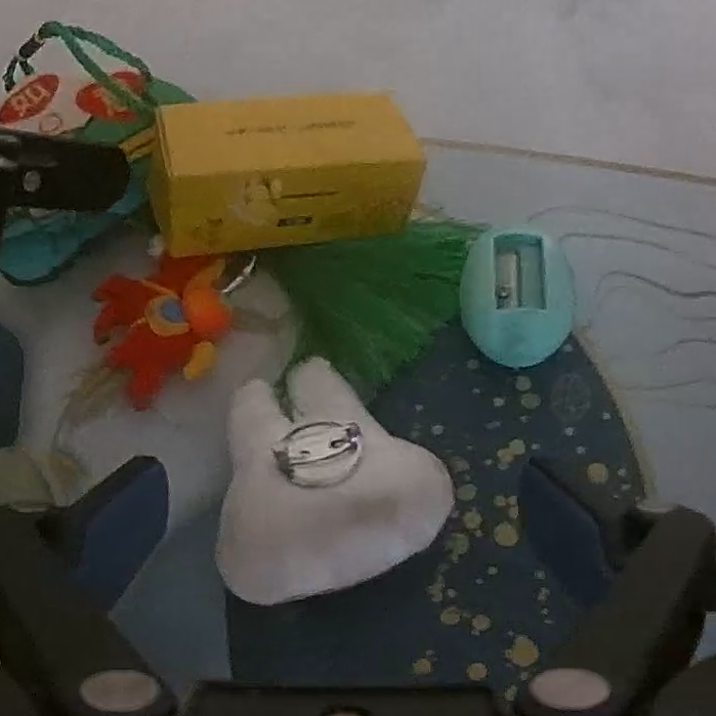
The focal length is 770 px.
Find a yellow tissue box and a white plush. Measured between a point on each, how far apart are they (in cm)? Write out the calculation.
Yellow tissue box: at (247, 174), depth ≈ 18.7 cm
White plush: at (287, 544), depth ≈ 15.3 cm
Gap in the image plane ≈ 8.3 cm
Depth gap = 18.7 - 15.3 = 3.4 cm
Distance = √(gap in the image plane² + depth gap²) = √(8.3² + 3.4²) = 9.0 cm
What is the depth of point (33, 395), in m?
0.203
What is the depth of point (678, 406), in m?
0.186
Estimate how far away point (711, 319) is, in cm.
20.0
